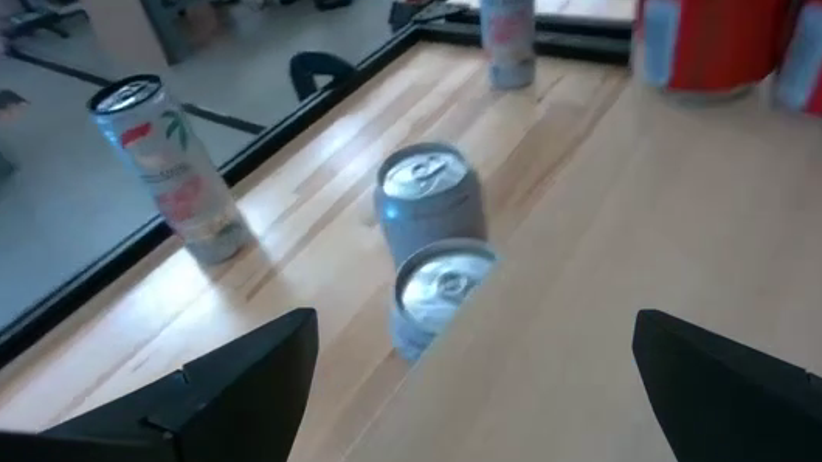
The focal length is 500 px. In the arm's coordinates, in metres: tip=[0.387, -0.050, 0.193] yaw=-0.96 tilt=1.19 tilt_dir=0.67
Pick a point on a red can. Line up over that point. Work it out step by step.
Red can: pixel (714, 3)
Spot straight below the gripper: (499, 447)
Offset right in the image: about 0.107 m
Offset up in the image: about 0.152 m
Image right, in the arm's axes = (cos(yaw), sin(yaw)) = (cos(-0.96), sin(-0.96)) = (0.574, -0.819)
Image up, in the arm's axes = (-sin(yaw), cos(yaw)) = (0.819, 0.574)
Move = offset right * image right + offset up * image up = 0.107 * (0.574, -0.819) + 0.152 * (0.819, 0.574) = (0.186, 0.000) m
New position = tip + move = (0.387, -0.050) + (0.186, 0.000) = (0.573, -0.050) m
Length of the move = sqrt(0.186^2 + 0.000^2) = 0.186 m
Lined up already (within 0.02 m)? 0.186 >= 0.02, so no
